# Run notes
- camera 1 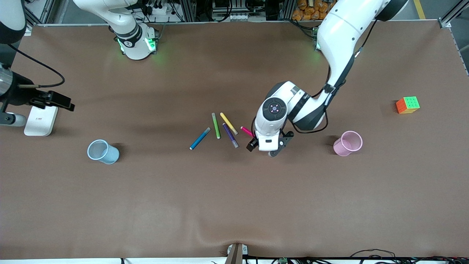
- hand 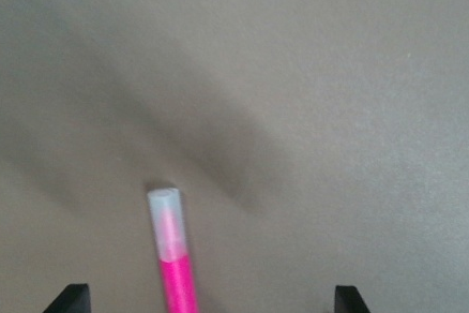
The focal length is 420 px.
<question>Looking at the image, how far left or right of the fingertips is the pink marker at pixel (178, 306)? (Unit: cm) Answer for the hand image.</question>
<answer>2.3 centimetres left</answer>
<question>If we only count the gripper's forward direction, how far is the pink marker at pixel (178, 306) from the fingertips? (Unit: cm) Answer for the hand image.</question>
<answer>6.0 centimetres</answer>
